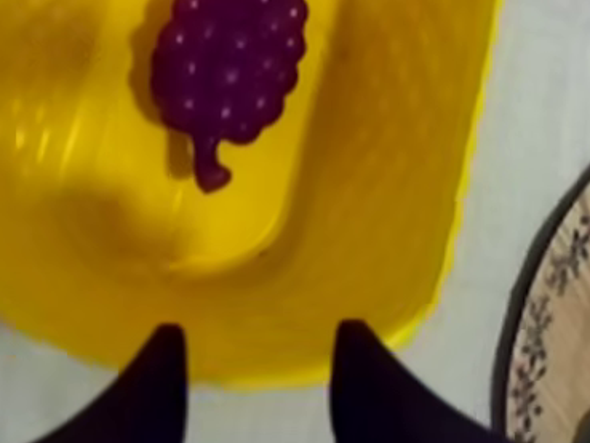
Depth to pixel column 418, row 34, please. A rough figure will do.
about 11 inches

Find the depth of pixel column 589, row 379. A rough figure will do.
about 14 inches

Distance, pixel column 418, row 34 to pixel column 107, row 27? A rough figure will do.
about 6 inches

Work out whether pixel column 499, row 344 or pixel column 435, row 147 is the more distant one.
pixel column 499, row 344

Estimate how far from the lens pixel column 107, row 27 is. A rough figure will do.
about 12 inches

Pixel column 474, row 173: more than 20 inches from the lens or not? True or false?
false

